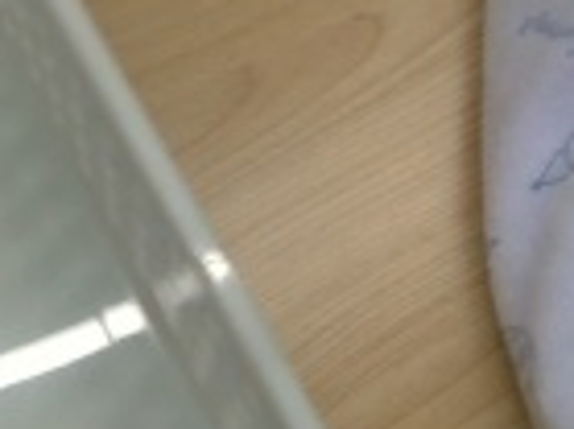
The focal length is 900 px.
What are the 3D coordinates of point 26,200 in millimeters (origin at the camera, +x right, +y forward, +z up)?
(-71, 242, 4)

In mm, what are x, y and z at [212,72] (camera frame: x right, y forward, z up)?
(-22, 260, 41)

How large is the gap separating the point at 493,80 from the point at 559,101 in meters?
0.023

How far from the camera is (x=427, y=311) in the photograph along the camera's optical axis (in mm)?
245

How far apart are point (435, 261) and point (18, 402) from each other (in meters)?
0.118

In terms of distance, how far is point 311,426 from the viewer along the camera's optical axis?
151mm

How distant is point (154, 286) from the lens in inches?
8.36

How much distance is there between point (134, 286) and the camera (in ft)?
0.771

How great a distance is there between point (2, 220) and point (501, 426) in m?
0.144

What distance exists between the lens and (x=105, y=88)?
0.168 meters

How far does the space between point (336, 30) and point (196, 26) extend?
4.1 centimetres

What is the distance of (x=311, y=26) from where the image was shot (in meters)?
0.269

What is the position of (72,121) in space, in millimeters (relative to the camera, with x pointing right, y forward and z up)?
(-52, 213, 22)

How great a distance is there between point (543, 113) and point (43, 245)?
13.7 centimetres

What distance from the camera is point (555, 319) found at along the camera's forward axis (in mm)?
219

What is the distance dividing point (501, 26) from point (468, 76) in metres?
0.018

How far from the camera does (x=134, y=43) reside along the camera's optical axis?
0.854ft

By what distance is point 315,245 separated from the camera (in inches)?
9.72
